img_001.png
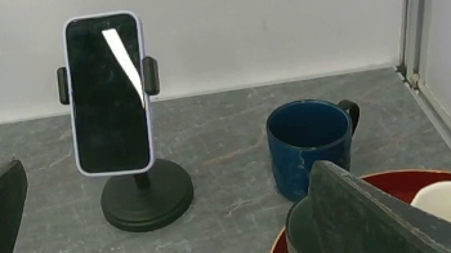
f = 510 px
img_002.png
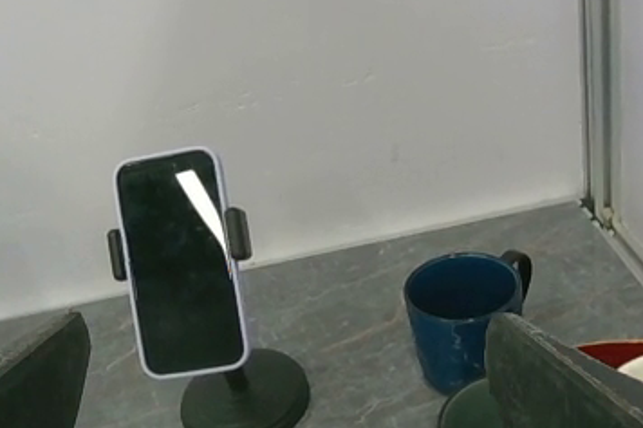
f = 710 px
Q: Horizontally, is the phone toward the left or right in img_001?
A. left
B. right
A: A
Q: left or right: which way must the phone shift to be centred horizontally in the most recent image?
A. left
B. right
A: B
